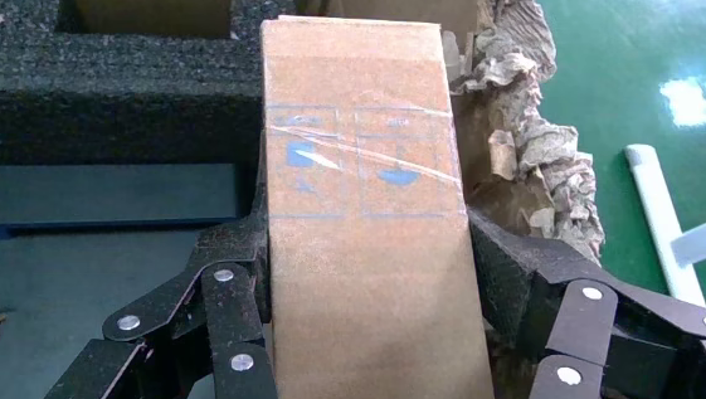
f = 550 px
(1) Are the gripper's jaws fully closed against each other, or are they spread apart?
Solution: Spread apart
(2) Quick one: depth of the small taped brown box at pixel x=360, y=144?
Solution: about 0.145 meters
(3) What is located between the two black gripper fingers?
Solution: A brown cardboard box
(4) whether point x=180, y=176 is farther from the viewer than the spot at pixel x=44, y=81
Return a boolean.
Solution: true
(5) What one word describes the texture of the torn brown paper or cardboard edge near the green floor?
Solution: Crumpled
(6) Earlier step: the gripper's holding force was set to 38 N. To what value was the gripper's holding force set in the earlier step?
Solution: 38 N
